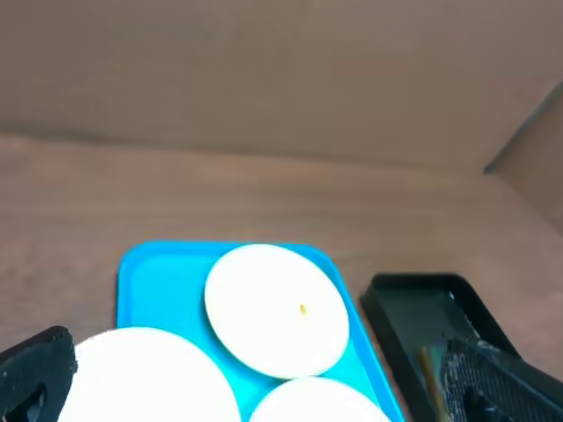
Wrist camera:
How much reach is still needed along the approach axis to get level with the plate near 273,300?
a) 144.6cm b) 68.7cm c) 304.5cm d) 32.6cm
d
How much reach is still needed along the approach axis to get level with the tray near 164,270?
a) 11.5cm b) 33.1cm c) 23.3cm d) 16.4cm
b
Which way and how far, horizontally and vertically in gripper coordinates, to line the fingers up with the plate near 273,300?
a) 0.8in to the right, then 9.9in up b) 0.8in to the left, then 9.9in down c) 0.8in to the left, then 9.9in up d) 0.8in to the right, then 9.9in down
d
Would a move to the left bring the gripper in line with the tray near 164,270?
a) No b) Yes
b
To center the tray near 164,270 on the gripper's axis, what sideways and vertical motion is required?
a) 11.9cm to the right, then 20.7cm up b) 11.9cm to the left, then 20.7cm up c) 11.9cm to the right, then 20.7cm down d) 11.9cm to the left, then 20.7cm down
d
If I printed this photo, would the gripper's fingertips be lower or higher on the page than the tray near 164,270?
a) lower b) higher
a
